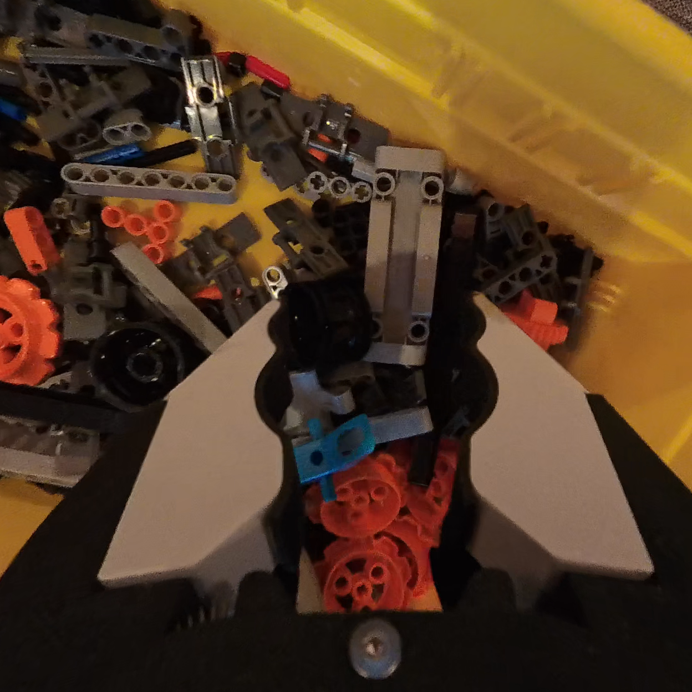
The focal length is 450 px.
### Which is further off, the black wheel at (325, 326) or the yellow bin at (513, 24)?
the black wheel

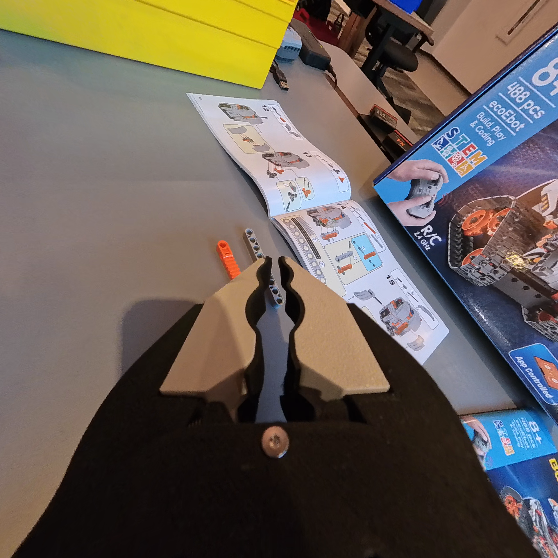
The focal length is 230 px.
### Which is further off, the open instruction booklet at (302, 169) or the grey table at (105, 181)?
the open instruction booklet

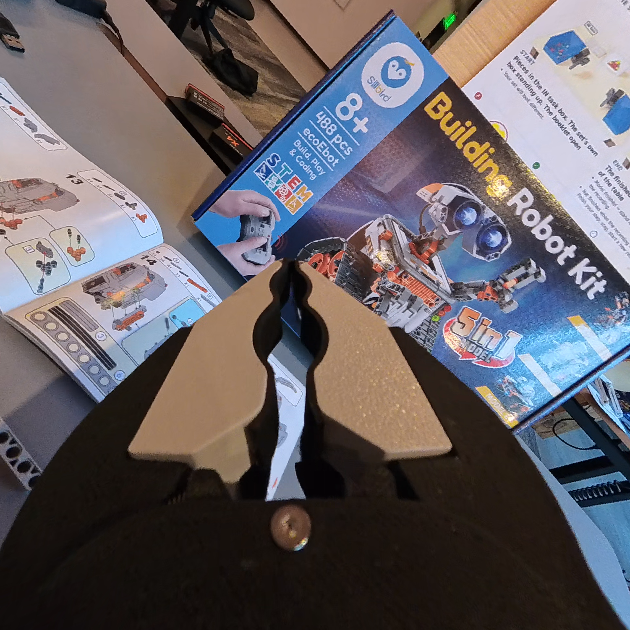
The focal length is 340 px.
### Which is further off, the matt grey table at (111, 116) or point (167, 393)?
the matt grey table at (111, 116)

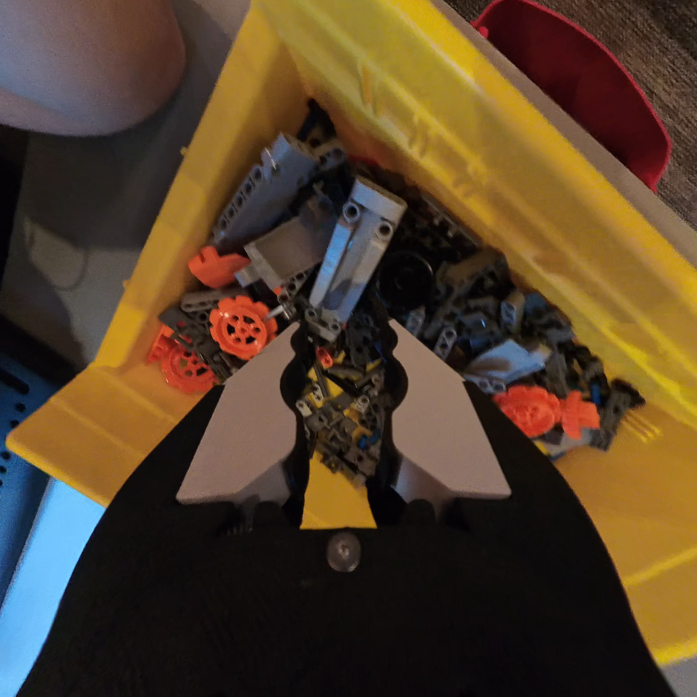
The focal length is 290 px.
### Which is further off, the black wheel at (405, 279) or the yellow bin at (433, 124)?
the black wheel

